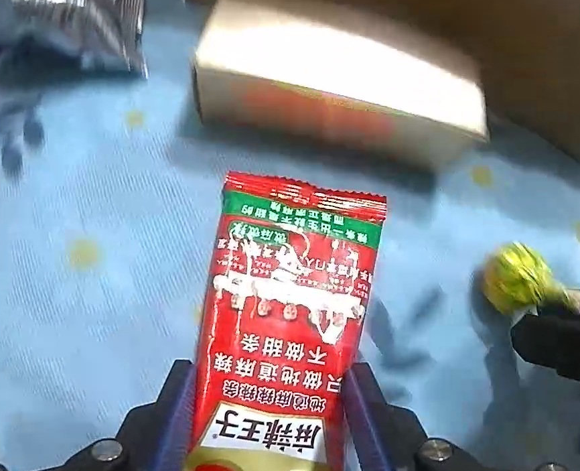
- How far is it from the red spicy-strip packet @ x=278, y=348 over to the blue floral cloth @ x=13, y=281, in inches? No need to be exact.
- About 4 inches apart.
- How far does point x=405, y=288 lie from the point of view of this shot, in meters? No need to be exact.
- 0.14 meters from the camera.
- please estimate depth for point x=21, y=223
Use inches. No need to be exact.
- The camera is 5 inches from point x=21, y=223.
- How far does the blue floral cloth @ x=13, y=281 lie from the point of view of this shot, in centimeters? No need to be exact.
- Looks like 12 centimeters.
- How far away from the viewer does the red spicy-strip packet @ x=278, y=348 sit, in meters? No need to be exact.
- Roughly 0.12 meters.
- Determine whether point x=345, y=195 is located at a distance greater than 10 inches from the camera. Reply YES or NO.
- NO.
